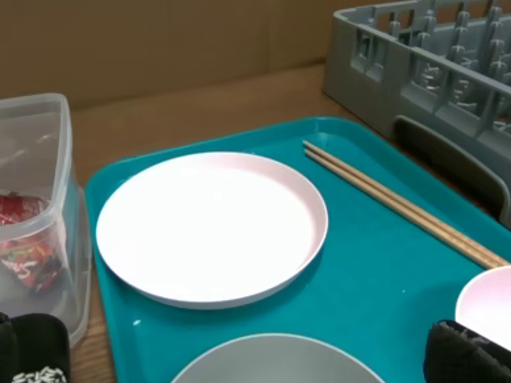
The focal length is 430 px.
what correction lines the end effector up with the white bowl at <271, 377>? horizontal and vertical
Right 1.1 inches / down 4.8 inches.
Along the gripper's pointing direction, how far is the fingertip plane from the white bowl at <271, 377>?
3.6 inches.
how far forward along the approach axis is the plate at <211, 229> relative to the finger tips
9.4 inches.
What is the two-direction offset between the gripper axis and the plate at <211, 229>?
Left 0.4 inches / down 4.7 inches.
